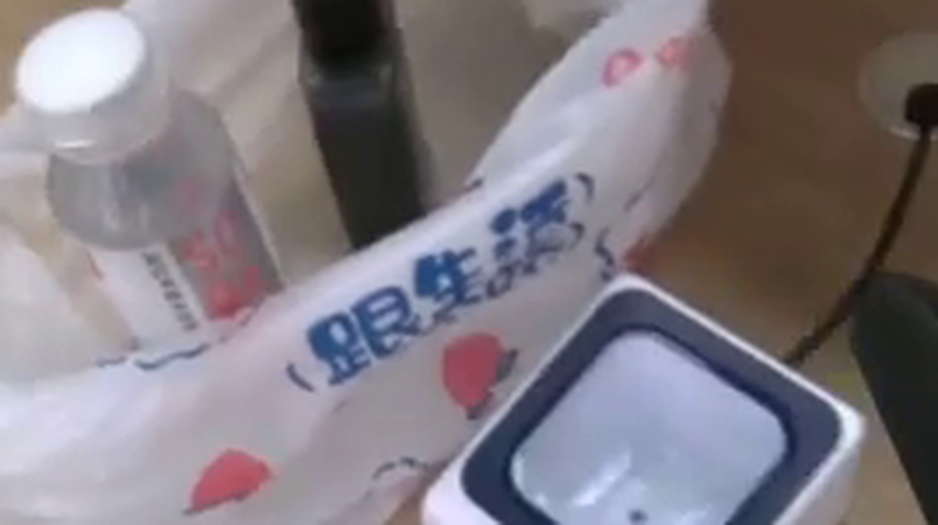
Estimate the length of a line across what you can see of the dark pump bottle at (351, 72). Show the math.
True span ≈ 3.8 cm
Edge pixels: (303, 84), (405, 59)
Span in pixels = sqrt((405 - 303)^2 + (84 - 59)^2) = 105 px
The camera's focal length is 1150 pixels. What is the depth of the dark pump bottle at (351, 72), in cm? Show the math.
Depth = focal length * true span / span in pixels = 1150 * 3.8 / 105 = 41.6 cm
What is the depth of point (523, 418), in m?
0.36
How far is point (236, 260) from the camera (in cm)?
34.7
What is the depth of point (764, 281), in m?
0.44
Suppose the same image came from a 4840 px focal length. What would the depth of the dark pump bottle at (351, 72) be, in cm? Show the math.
Depth = focal length * true span / span in pixels = 4840 * 3.8 / 105 = 175.2 cm
